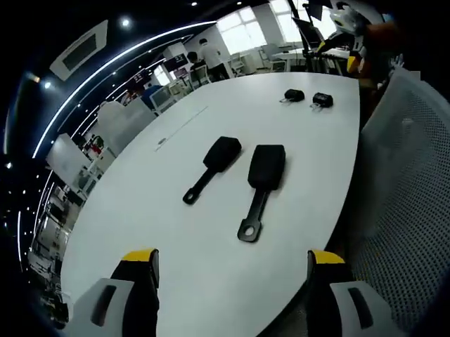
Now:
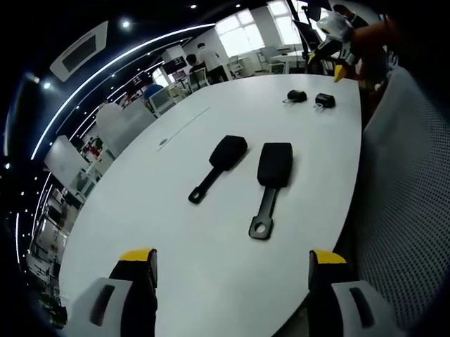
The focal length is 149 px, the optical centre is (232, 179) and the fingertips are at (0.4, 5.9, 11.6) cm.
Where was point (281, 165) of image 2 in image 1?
[272, 168]
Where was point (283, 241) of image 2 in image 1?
[271, 244]
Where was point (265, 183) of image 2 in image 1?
[256, 186]
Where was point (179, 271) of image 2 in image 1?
[173, 269]
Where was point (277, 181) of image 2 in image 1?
[267, 184]
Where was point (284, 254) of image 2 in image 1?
[271, 257]
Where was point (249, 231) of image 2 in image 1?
[238, 234]
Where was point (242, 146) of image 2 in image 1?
[236, 147]
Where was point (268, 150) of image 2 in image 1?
[260, 152]
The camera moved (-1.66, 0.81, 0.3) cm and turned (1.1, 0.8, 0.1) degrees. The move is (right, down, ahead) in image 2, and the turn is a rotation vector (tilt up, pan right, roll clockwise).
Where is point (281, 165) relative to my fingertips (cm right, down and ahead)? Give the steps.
In image 1: (272, 168)
Lens distortion: too large to triangulate
Estimated depth ≈ 20.7 cm
Right of the camera ≈ 7.1 cm
Down from the camera ≈ -2.0 cm
Offset = (right, down, depth) − fingertips = (7.1, -2.0, 20.7) − (0.4, 5.9, 11.6) = (6.7, -7.9, 9.1) cm
Would closing now pinch that exact spot? no
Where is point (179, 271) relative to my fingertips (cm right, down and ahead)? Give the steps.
In image 1: (173, 269)
Lens distortion: too large to triangulate
Estimated depth ≈ 18.2 cm
Right of the camera ≈ -7.8 cm
Down from the camera ≈ 13.8 cm
Offset = (right, down, depth) − fingertips = (-7.8, 13.8, 18.2) − (0.4, 5.9, 11.6) = (-8.2, 7.9, 6.6) cm
Would closing now pinch that exact spot? no
